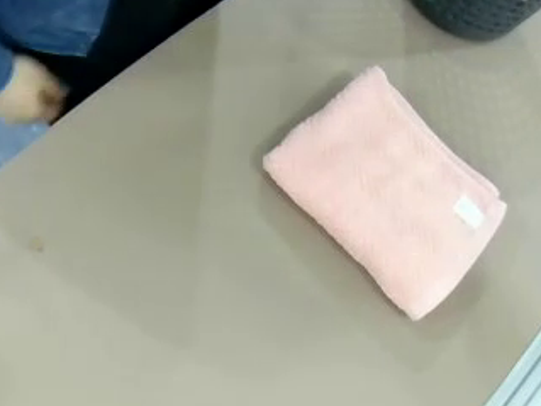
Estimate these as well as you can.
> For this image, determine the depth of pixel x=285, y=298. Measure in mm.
693 mm
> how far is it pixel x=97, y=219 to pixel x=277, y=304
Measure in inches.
8.8 in
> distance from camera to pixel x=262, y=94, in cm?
77.7 cm
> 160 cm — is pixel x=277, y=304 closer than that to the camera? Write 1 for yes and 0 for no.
1
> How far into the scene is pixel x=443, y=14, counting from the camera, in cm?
85.0 cm
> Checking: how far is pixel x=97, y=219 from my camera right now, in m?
0.675 m
